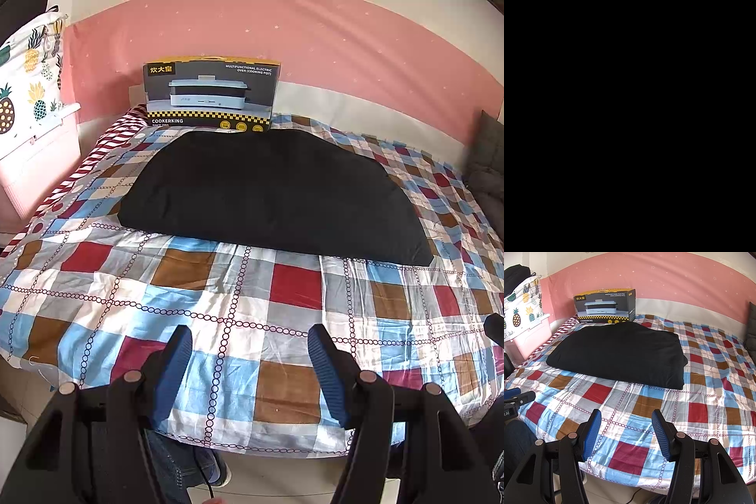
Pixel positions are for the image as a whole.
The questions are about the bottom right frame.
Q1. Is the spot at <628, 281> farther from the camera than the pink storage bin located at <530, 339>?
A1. Yes.

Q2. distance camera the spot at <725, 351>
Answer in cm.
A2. 57.7 cm.

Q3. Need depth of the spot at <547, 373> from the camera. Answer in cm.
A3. 41.0 cm.

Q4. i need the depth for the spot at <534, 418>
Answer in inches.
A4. 10.3 in.

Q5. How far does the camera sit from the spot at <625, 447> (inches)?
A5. 9.2 in.

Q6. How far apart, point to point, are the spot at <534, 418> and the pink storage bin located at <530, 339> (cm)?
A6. 66.9 cm.

